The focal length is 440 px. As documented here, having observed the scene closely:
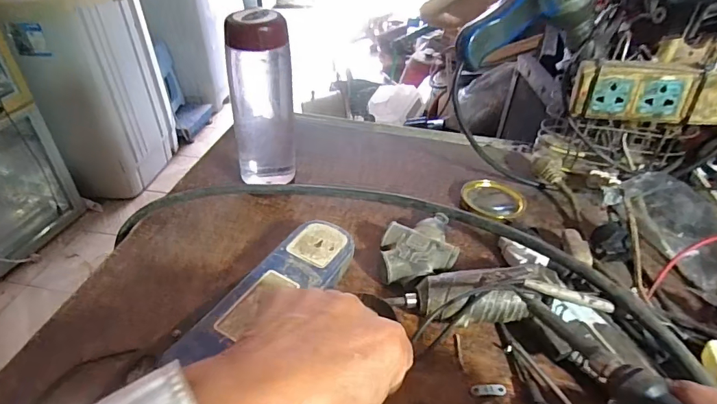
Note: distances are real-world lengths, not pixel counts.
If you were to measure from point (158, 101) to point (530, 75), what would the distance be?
1.447m

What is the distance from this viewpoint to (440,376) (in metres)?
0.345

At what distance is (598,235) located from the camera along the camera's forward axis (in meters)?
0.461

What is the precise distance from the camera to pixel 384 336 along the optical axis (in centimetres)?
22.6

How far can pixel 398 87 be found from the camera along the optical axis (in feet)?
6.560

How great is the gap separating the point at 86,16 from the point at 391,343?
61.28 inches

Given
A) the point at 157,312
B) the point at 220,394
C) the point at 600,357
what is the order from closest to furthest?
the point at 220,394 < the point at 600,357 < the point at 157,312

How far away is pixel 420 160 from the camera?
0.578m

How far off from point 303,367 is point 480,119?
176.5 cm

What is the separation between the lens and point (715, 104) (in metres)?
0.469

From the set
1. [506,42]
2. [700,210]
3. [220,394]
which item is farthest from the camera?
[506,42]

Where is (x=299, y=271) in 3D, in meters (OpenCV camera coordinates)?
(-0.053, 0.061, 0.379)

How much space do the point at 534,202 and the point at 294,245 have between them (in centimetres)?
29.2

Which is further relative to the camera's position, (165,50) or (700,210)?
(165,50)

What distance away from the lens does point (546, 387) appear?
0.343 meters

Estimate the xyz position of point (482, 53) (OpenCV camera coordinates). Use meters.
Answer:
(0.456, -0.558, 1.750)

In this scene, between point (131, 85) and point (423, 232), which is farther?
point (131, 85)

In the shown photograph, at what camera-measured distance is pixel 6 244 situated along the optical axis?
4.531 feet

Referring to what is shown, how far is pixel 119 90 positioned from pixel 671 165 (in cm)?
161.5

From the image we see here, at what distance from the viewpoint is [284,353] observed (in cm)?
20.5

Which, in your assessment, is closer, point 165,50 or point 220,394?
point 220,394

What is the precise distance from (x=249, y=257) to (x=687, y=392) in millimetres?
336

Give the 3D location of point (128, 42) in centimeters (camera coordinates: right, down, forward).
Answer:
(-85.4, -59.1, 155.1)
